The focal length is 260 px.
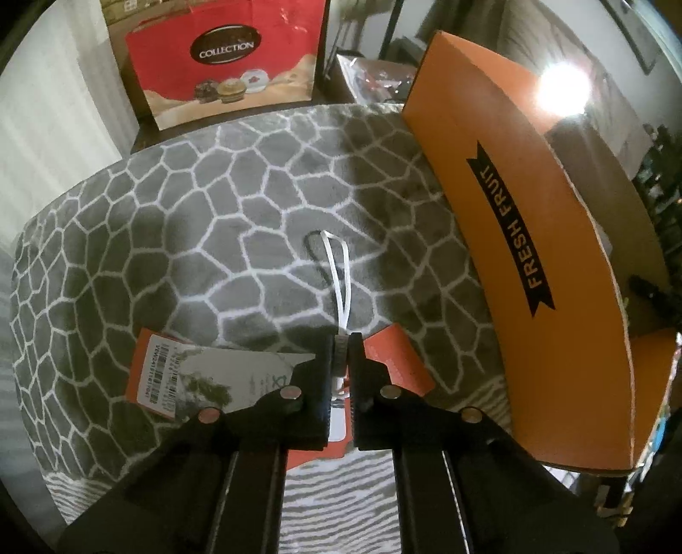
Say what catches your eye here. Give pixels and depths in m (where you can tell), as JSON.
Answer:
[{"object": "red COLLECTION bag", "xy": [230, 55]}, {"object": "orange card", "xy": [396, 362], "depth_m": 0.131}, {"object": "orange cardboard box", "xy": [533, 255], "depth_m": 0.105}, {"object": "grey patterned blanket", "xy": [192, 221], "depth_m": 0.140}]

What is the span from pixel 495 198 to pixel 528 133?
4.5cm

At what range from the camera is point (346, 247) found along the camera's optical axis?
0.491 ft

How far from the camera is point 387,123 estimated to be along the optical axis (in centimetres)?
19.5

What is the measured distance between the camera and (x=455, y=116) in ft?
0.451

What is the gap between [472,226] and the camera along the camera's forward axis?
0.499 ft

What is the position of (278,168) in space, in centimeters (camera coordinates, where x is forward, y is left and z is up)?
(16.1, 3.9, 7.0)

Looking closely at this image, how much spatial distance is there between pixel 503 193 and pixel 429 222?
5.7 cm

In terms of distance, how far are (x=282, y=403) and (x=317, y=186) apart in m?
0.130

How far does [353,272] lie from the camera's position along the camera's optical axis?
14.5cm

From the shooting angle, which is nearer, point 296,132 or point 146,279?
point 146,279

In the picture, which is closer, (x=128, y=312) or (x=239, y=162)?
(x=128, y=312)

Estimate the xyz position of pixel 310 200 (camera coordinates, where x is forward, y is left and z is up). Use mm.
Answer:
(157, 17, 46)

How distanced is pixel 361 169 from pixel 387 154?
0.028m

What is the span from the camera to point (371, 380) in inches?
3.46

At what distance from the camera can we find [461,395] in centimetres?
12.9

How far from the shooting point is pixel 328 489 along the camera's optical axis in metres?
0.102

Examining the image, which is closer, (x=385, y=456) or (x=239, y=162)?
(x=385, y=456)
